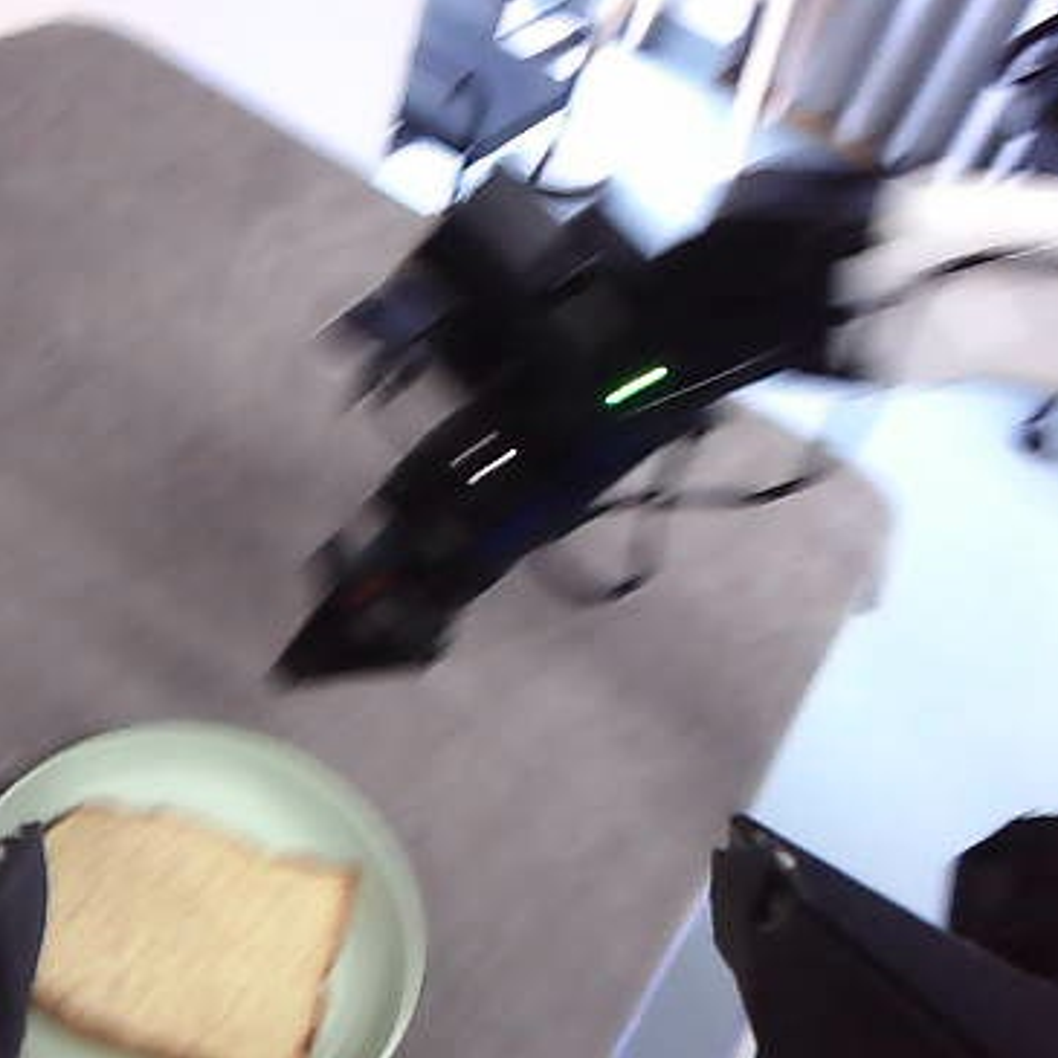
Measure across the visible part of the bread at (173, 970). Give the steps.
True size ≈ 10.3 cm
Opposite edges: (147, 1053), (219, 830)
Size in pixels = √((219 - 147)² + (1053 - 830)²) = 234 px
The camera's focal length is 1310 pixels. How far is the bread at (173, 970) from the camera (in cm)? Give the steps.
Depth = focal length × true size / size in pixels = 1310 × 10.3 / 234 = 57.7 cm
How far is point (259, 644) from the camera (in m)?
0.70
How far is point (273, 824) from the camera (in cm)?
62.6
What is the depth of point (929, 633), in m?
2.13
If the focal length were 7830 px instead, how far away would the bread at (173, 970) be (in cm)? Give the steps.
Depth = focal length × true size / size in pixels = 7830 × 10.3 / 234 = 344.7 cm
